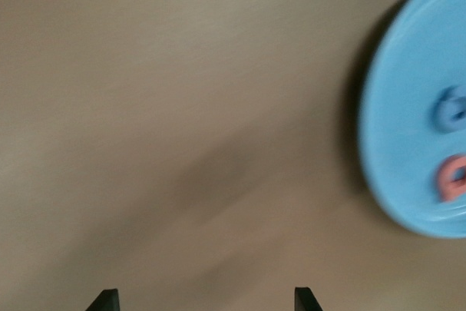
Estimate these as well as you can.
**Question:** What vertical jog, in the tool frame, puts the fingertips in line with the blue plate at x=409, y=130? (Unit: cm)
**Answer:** Up 9.4 cm

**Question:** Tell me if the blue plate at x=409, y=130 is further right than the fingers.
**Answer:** Yes

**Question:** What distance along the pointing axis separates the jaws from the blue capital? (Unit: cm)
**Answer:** About 6.4 cm

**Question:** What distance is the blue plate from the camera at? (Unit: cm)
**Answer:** About 21.9 cm

